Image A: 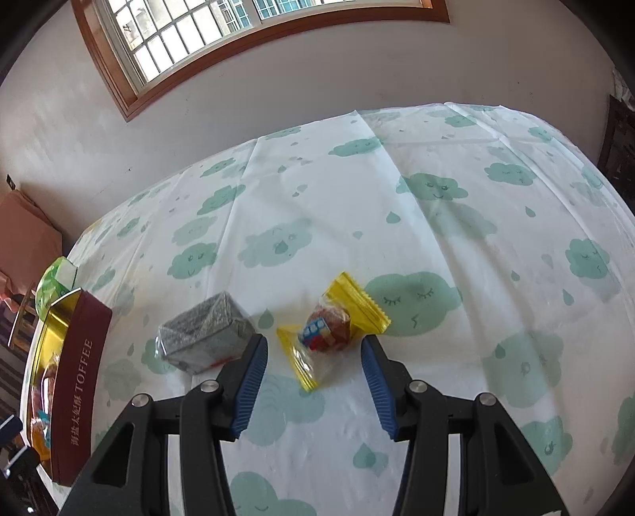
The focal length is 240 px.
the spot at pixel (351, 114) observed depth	0.35 m
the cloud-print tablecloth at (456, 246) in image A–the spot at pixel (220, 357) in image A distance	0.18 m
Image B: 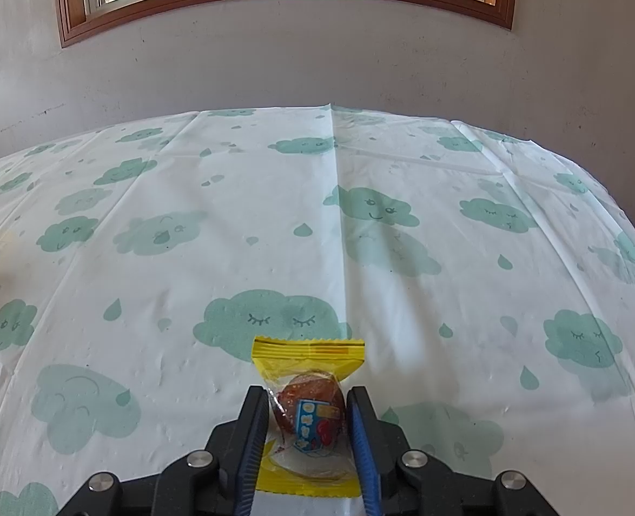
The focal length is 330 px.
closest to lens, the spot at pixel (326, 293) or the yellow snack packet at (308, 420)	the yellow snack packet at (308, 420)
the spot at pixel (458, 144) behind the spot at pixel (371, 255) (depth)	0.16 m
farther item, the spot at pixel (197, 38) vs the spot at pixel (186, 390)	the spot at pixel (197, 38)
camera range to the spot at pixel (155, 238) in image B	0.20 m
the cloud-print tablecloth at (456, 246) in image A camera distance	0.15 m
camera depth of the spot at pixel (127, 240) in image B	0.20 m
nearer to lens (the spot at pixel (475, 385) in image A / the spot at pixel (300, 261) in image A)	the spot at pixel (475, 385) in image A
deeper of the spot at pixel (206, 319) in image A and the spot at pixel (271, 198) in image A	the spot at pixel (271, 198) in image A
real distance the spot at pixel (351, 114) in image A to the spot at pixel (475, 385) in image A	0.41 m
